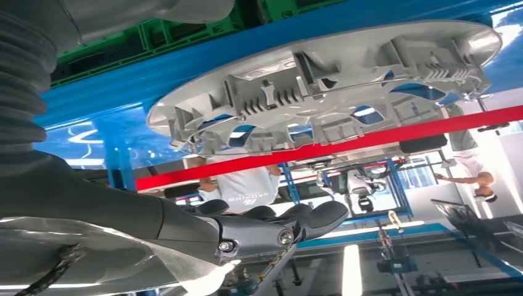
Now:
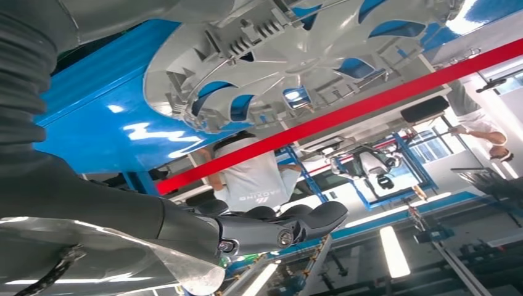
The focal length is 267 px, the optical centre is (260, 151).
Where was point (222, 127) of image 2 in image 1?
[217, 152]
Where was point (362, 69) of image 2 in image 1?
[373, 116]
